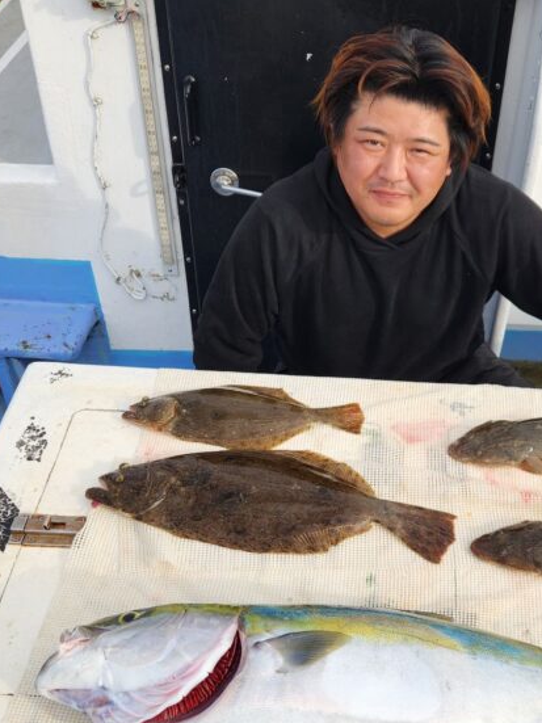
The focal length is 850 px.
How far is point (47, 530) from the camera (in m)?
1.13
